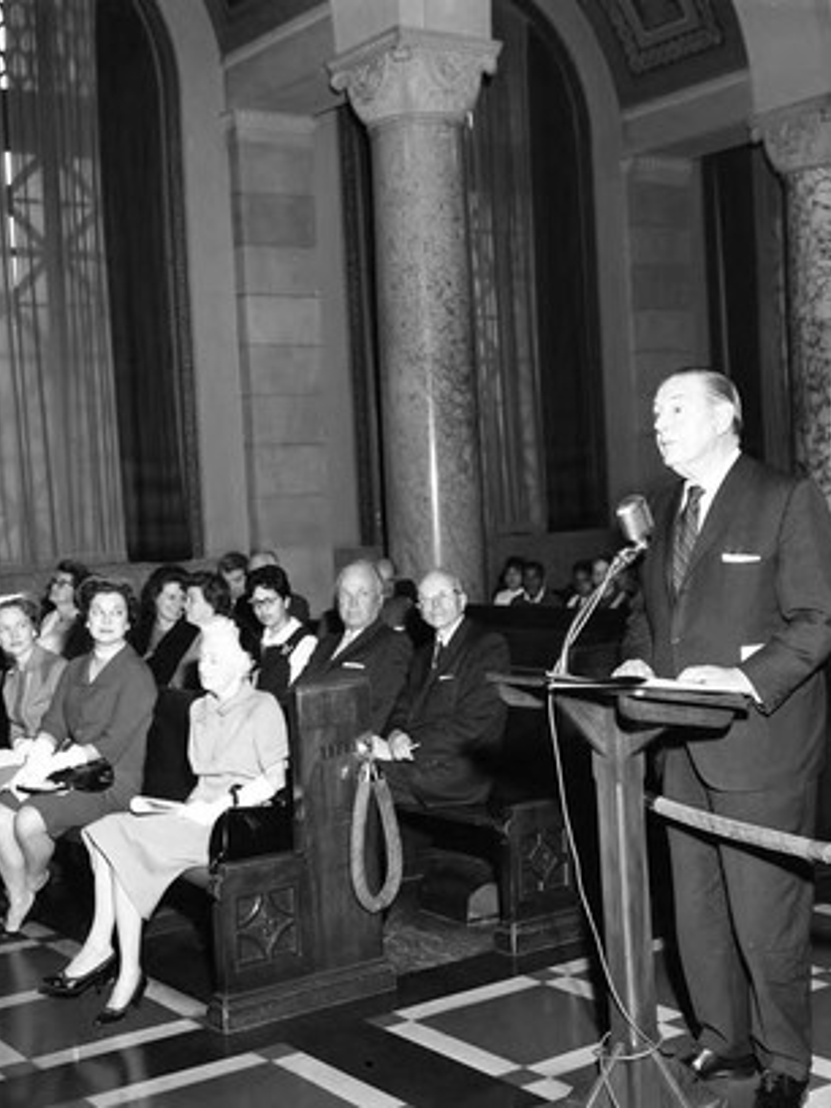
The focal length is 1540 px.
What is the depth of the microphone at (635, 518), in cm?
357.6
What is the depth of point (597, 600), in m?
3.76
